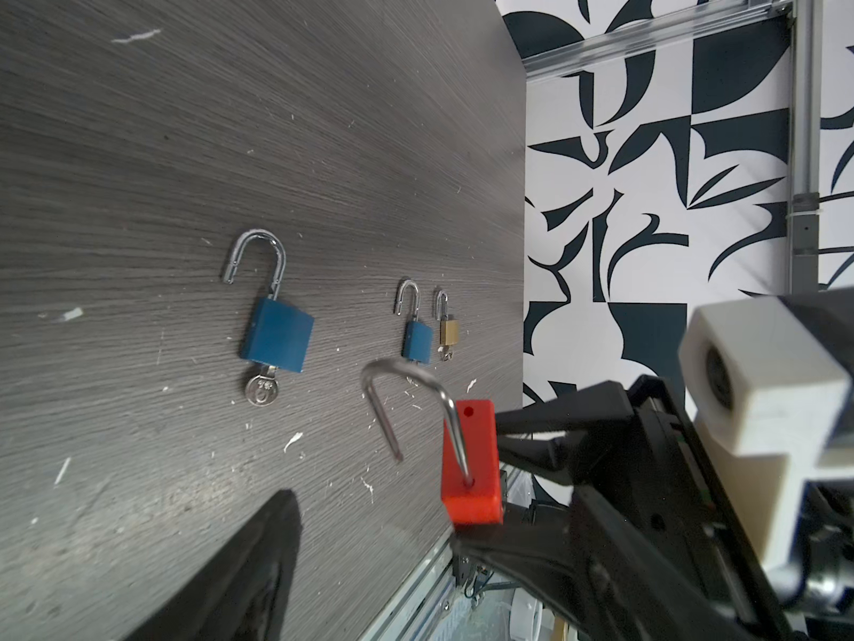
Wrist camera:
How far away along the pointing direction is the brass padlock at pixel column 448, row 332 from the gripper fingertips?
12.1 inches more.
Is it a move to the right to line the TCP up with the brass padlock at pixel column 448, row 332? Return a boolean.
true
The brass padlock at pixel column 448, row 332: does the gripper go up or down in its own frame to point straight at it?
It's down.
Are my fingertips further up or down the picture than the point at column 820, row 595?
The fingertips are further up in the picture.
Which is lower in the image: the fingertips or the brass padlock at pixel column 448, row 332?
The fingertips are lower in the image.
